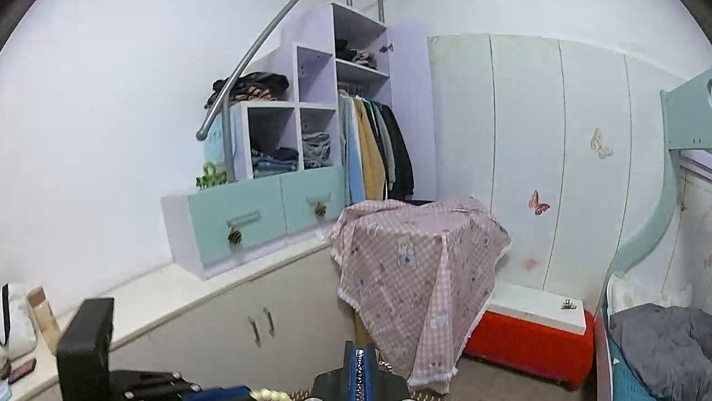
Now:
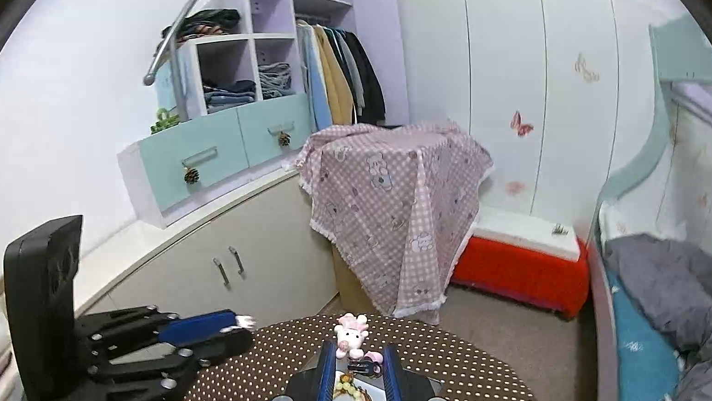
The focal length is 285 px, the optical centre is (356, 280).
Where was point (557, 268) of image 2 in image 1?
[565, 341]
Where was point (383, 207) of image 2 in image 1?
[407, 285]
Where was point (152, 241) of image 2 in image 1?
[191, 292]
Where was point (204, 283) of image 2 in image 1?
[237, 337]
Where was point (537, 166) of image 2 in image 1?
[551, 243]
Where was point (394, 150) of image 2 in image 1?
[421, 233]
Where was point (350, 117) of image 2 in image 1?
[382, 192]
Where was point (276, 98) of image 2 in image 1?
[315, 169]
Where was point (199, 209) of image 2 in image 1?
[239, 267]
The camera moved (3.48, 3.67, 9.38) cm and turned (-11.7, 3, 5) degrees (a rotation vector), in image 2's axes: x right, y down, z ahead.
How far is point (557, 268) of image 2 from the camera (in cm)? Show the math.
In image 1: (565, 341)
Lens distortion: too large to triangulate
Depth by eye ≈ 107.3 cm
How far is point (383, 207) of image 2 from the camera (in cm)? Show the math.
In image 1: (407, 285)
Lens distortion: small
Corrected for the turn = (407, 285) rotated by (11.7, -3, -5) degrees = (390, 223)
Disparity in y = 223 - 207 = 16 px
Pixels from centre = 223 - 280 = -57 px
Depth = (focal length × move down - pixels from centre × move ahead) / disparity = (285 × 3.67 - (-57) × 9.38) / 16 = (1045.95 - (-534.66)) / 16 = 1580.61 / 16 = 98.8 cm
